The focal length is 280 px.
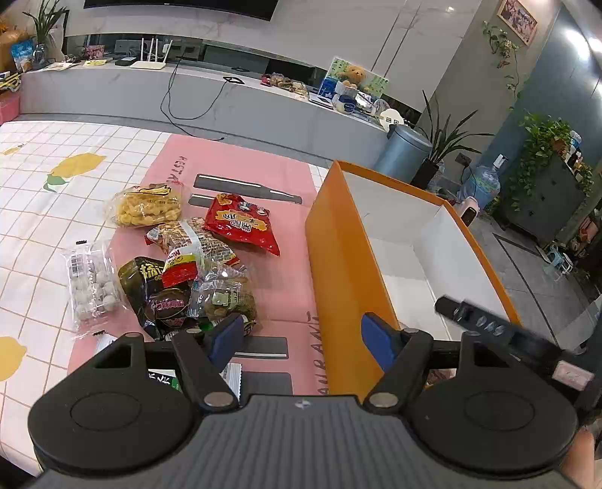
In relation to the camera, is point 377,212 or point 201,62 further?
point 201,62

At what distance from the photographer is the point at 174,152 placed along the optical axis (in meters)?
0.442

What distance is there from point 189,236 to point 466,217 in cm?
164.5

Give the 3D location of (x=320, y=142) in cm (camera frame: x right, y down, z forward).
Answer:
(9.9, -63.0, 153.2)

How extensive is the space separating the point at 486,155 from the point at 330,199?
2.263 meters

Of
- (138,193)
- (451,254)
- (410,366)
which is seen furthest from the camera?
(451,254)

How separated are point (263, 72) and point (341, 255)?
1.608 m

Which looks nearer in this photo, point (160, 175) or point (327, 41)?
point (160, 175)

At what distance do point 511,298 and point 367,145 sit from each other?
126.9 cm

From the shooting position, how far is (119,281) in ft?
0.804

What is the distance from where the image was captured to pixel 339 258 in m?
0.290

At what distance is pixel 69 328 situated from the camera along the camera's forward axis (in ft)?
0.629

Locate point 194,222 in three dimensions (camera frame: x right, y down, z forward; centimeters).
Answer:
(-12.1, -3.3, 29.7)

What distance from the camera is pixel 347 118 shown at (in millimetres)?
1434

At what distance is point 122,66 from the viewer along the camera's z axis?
1.050 metres

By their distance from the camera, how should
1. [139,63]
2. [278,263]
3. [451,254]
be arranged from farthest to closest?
[139,63]
[451,254]
[278,263]

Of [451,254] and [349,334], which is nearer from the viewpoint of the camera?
[349,334]

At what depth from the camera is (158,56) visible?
3.820ft

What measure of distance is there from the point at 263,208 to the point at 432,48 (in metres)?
1.775

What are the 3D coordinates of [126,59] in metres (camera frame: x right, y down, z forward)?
(-1.000, -1.098, 1.081)

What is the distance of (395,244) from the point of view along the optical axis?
1.552ft

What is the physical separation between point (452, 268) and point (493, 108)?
203.5cm

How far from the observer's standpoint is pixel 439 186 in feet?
6.728
